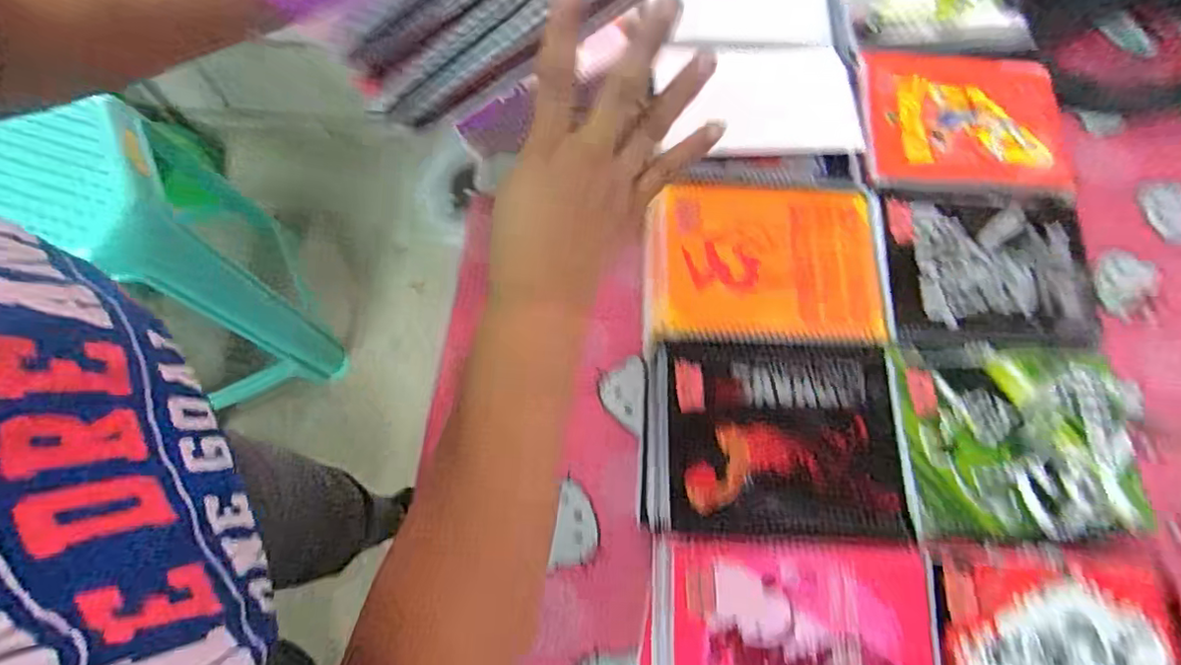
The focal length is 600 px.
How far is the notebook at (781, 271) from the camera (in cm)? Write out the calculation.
Endpoints: (644, 262), (878, 264)
Actual size ≈ 21.7 cm
Apparent size = √((878 − 644)² + (264 − 262)²) = 234 px
Depth = focal length × actual size ÷ apparent size = 600 × 21.7 ÷ 234 = 55.6 cm
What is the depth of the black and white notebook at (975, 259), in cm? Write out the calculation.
Endpoints: (887, 268), (1088, 268)
Actual size ≈ 18.9 cm
Apparent size = 1088 − 887 = 201 px
Depth = focal length × actual size ÷ apparent size = 600 × 18.9 ÷ 201 = 56.4 cm
